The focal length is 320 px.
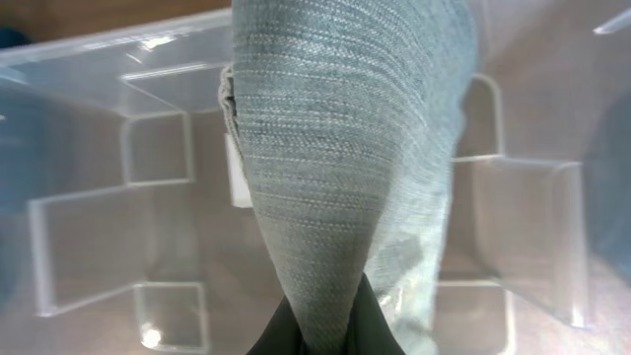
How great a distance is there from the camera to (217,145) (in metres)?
0.32

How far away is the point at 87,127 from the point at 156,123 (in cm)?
9.2

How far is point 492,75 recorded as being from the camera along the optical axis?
266 mm

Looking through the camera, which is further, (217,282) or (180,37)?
(217,282)

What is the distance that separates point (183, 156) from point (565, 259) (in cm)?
35.3

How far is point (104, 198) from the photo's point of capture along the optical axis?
0.969 ft

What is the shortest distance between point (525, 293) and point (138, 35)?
0.34 meters

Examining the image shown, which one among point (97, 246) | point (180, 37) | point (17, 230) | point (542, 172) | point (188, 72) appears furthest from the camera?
point (17, 230)

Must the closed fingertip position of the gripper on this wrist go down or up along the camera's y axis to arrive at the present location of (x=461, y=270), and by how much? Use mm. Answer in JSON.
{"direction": "down", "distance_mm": 46}

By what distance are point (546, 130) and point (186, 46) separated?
27.8 centimetres

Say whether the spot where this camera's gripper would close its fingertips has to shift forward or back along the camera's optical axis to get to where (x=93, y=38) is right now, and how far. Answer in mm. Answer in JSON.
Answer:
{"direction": "forward", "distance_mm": 90}

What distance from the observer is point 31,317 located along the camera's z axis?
368mm

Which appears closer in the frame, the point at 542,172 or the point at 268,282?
the point at 542,172

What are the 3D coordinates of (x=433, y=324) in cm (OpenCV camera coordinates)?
(10.5, 13.0, 27.7)

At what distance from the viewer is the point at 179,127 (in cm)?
32.4

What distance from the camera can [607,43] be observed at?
0.25 m

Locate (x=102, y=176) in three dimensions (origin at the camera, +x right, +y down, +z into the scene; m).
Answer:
(-0.231, 0.000, 0.348)

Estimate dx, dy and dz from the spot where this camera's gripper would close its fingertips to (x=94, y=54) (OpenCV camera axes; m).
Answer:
(-0.132, -0.109, 0.097)

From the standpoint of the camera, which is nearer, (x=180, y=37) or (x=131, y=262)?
(x=180, y=37)

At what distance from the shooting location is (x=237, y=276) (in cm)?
31.4

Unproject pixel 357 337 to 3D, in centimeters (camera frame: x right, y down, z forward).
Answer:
(0.9, 3.1, 6.2)

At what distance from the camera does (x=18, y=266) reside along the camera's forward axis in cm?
37.1

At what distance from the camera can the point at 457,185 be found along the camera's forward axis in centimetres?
27.2

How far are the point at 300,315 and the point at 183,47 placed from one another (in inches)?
7.30

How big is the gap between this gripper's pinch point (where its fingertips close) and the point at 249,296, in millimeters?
240

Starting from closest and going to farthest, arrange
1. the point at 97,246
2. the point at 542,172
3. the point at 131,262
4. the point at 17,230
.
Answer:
the point at 542,172 → the point at 97,246 → the point at 131,262 → the point at 17,230

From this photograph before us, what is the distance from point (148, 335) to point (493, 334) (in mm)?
335
